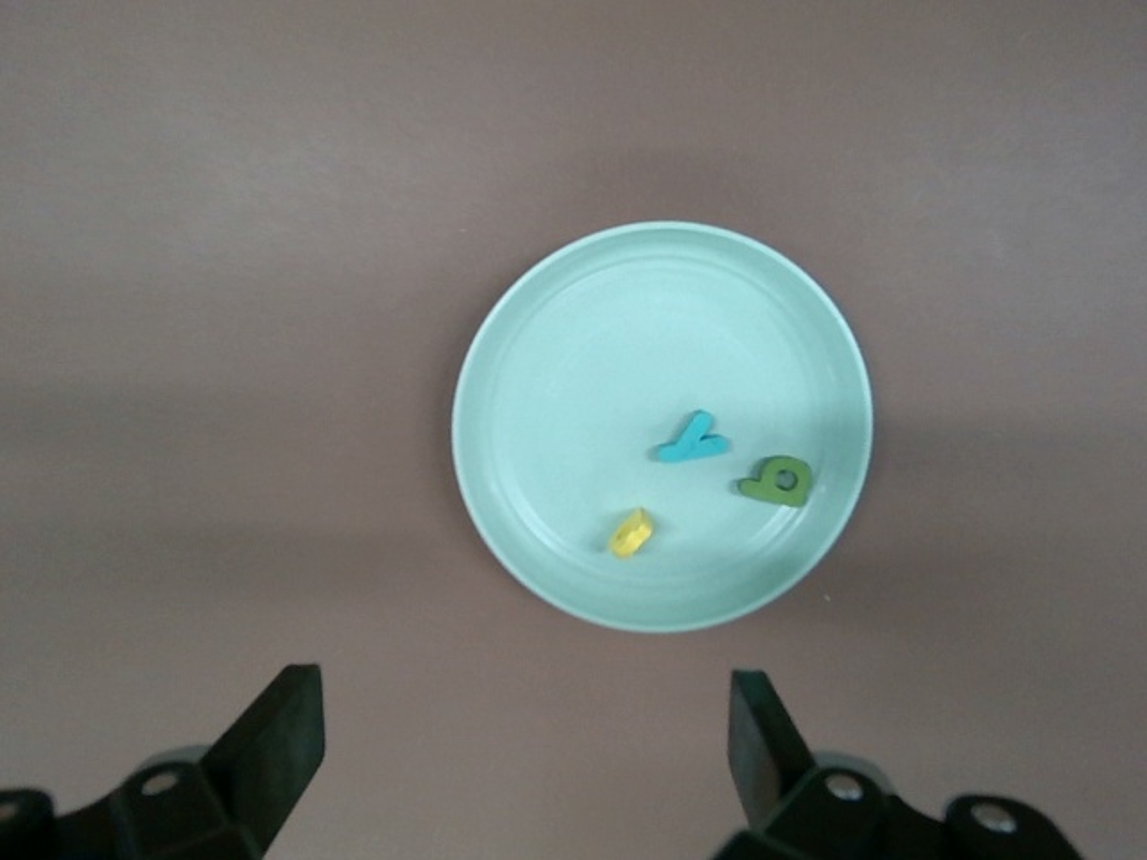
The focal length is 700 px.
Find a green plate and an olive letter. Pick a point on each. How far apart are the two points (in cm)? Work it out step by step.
Green plate: pixel (574, 396), depth ≈ 34.5 cm
Olive letter: pixel (775, 481), depth ≈ 34.6 cm
Offset across the image ≈ 10.8 cm
Depth offset = 34.6 − 34.5 = 0.1 cm
Straight-line distance = √(offset across the image² + depth offset²) = √(10.8² + 0.1²) = 10.8 cm
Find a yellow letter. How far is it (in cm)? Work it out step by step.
Pixel: (628, 531)
Edge pixels: (612, 553), (649, 516)
Apparent size = √((649 − 612)² + (553 − 516)²) = 52 px
Physical size ≈ 2.6 cm
Distance = focal length × physical size / apparent size = 700 × 2.6 / 52 = 35.0 cm
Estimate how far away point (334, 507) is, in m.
0.367
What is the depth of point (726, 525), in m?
0.356
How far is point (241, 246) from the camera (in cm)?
34.2
